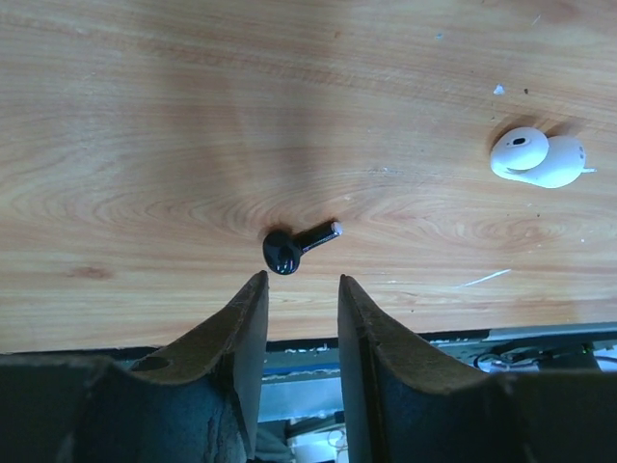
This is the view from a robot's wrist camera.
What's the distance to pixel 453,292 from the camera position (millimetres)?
266 mm
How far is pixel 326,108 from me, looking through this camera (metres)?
0.109 m
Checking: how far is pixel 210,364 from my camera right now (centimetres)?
7.3 cm
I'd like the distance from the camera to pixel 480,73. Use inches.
4.2 in
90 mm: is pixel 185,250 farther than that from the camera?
yep
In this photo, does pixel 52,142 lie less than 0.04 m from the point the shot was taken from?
nope
